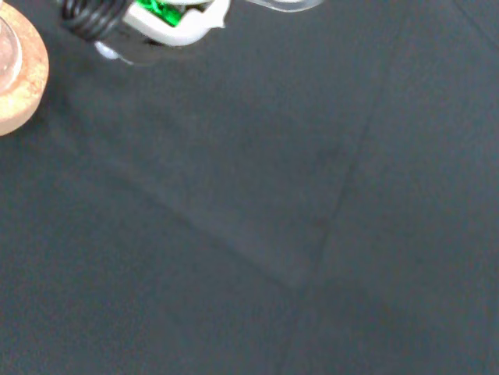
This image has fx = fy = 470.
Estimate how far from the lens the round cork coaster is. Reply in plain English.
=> Close to 0.268 metres.
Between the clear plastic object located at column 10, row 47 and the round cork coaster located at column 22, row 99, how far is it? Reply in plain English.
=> Somewhere around 0.029 metres.
